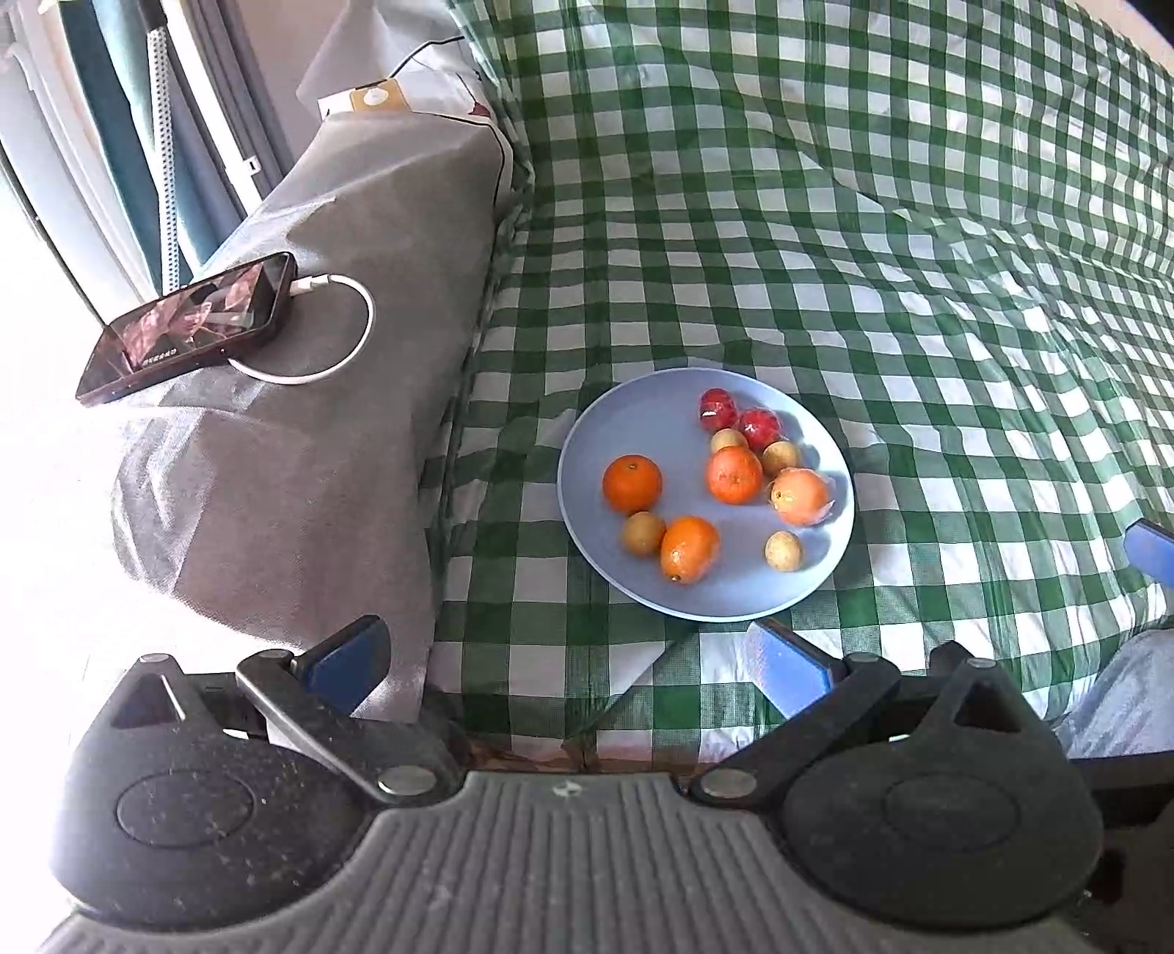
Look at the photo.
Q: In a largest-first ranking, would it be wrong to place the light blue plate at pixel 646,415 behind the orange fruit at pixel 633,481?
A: yes
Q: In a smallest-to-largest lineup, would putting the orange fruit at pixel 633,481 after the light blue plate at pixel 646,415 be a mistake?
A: yes
